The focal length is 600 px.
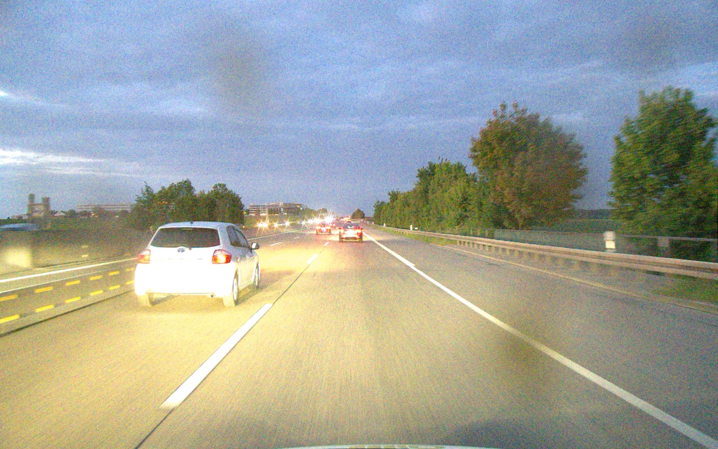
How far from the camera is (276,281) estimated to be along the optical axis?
1568cm

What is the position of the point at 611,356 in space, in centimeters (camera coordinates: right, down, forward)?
(284, 149, 693)

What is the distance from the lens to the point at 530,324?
915 cm

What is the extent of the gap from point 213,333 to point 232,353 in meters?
1.25

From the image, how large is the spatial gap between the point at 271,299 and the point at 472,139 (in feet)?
108

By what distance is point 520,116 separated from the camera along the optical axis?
3913 cm

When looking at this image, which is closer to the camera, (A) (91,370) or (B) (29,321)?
(A) (91,370)

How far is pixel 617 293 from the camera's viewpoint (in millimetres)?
13355

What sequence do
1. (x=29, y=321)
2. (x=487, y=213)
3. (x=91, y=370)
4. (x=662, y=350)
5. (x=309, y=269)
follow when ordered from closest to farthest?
(x=91, y=370), (x=662, y=350), (x=29, y=321), (x=309, y=269), (x=487, y=213)

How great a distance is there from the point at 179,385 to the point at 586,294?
999cm

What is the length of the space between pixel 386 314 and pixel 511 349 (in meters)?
3.25

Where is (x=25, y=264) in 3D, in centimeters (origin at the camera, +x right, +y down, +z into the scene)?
(-1017, 126, 1812)

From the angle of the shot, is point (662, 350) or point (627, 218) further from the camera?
point (627, 218)

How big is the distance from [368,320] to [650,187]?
91.0ft

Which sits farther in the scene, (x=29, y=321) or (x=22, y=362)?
(x=29, y=321)

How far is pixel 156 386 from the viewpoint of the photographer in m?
5.64

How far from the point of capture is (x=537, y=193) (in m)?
38.8

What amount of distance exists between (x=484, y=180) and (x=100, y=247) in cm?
3094

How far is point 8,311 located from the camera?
817cm

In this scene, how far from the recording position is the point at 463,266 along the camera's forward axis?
2124 centimetres

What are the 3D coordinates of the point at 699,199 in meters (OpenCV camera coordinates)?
(17.23, -1.03, 31.10)

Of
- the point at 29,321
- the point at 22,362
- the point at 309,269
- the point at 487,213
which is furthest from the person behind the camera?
the point at 487,213

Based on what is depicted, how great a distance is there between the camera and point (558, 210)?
40070mm
